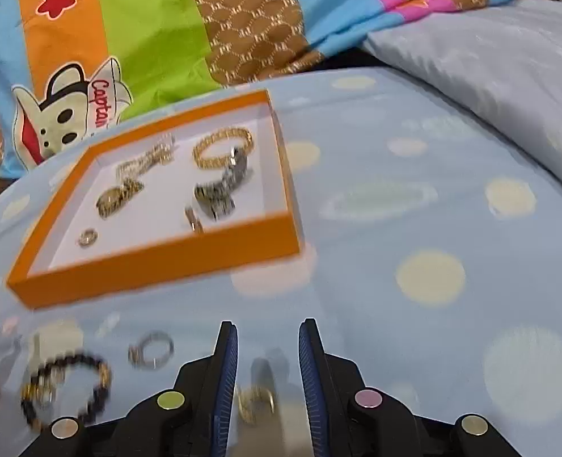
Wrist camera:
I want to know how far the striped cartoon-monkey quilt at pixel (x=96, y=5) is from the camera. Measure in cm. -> about 41.8 centimeters
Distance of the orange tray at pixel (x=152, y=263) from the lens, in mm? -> about 189 millimeters
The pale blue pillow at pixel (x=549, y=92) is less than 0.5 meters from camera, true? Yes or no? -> yes
